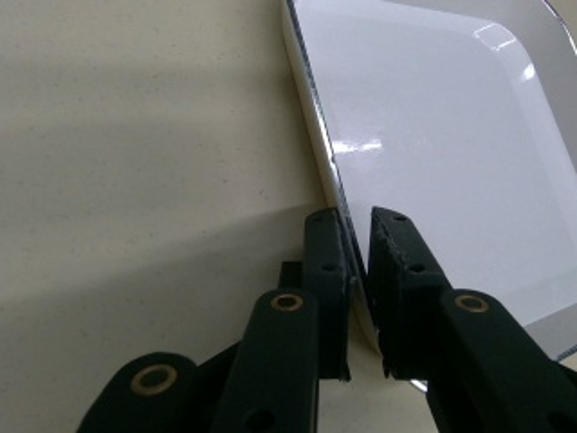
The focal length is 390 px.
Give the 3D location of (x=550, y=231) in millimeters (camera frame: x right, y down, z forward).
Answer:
(116, 7, 163)

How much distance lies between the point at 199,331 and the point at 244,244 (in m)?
0.026

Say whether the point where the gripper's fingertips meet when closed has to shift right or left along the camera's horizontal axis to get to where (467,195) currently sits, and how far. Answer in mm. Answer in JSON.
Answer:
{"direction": "right", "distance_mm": 51}

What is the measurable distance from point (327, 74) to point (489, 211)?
0.275ft

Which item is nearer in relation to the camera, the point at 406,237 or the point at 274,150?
the point at 406,237

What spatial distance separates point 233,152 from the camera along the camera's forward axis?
0.119 meters

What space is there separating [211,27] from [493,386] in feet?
0.414

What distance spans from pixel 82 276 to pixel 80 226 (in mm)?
12

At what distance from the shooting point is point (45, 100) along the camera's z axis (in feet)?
0.341

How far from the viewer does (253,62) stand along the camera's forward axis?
0.131 m

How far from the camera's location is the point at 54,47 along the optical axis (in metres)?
0.109

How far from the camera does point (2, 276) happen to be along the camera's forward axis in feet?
0.295

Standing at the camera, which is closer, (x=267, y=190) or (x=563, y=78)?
(x=267, y=190)

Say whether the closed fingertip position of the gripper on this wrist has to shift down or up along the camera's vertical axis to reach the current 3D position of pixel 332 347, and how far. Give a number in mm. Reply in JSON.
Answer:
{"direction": "down", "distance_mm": 18}

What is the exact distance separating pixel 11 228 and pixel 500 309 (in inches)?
4.08

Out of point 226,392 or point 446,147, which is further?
point 446,147

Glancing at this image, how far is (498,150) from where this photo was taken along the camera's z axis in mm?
165

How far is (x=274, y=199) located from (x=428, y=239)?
0.053 m

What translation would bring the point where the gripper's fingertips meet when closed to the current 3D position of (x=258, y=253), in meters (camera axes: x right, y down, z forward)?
(-0.027, 0.003, 0.001)

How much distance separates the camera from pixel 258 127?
0.125m

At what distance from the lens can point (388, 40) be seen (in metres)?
0.158

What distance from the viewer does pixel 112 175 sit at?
0.105 metres

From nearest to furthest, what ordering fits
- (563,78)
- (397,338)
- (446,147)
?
(397,338)
(446,147)
(563,78)

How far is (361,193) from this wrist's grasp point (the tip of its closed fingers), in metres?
0.017

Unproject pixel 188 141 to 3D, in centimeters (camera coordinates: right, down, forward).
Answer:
(-2.8, -2.1, 11.5)

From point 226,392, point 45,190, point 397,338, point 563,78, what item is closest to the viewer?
point 226,392

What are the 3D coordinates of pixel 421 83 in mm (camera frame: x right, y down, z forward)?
(55, -55, 158)
